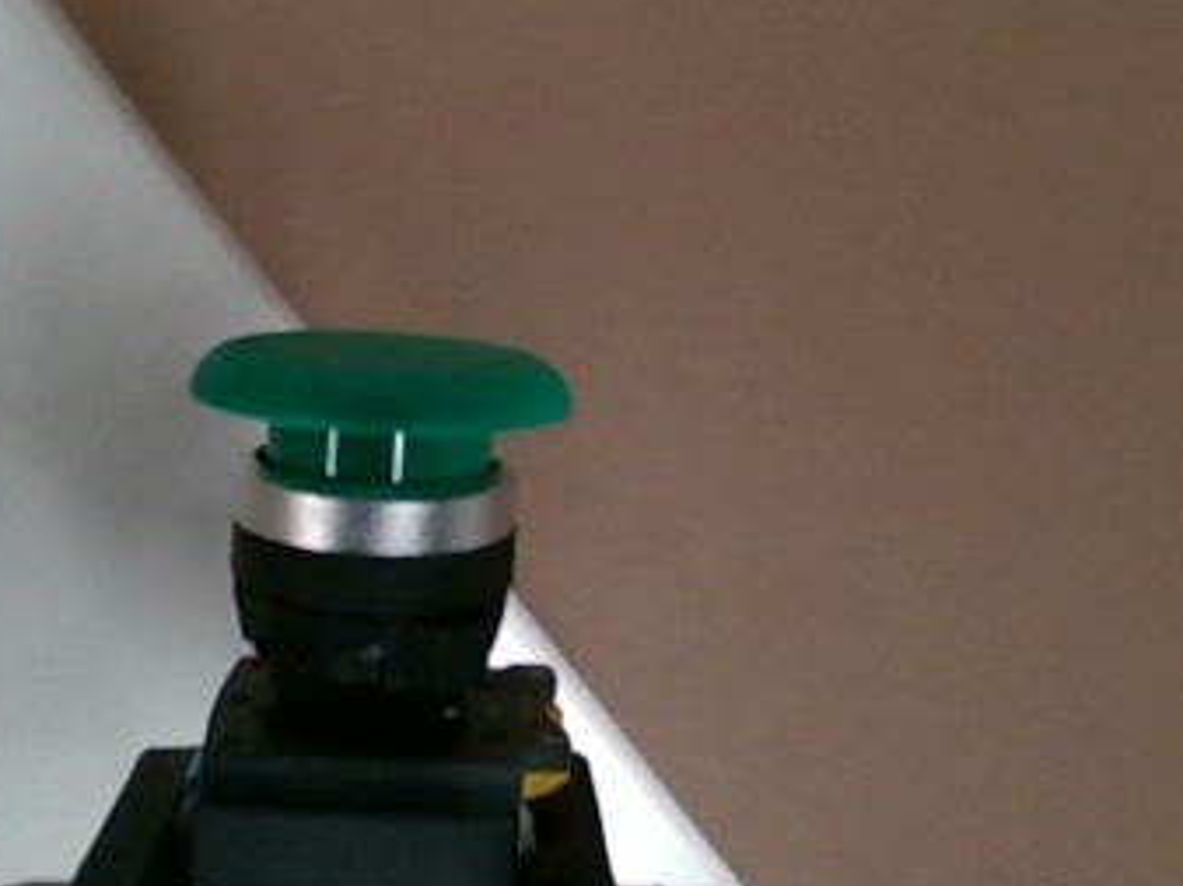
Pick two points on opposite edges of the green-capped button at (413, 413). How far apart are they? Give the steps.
True size ≈ 3.7 cm
Opposite edges: (236, 413), (565, 413)
Size in the image = 565 − 236 = 329 px
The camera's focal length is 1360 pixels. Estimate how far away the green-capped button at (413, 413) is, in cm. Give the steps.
Depth = focal length × true size / size in the image = 1360 × 3.7 / 329 = 15.3 cm
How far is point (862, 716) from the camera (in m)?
0.34
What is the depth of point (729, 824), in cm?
33.9
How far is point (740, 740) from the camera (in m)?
0.34
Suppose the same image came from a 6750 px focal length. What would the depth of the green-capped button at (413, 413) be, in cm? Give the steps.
Depth = focal length × true size / size in the image = 6750 × 3.7 / 329 = 75.9 cm
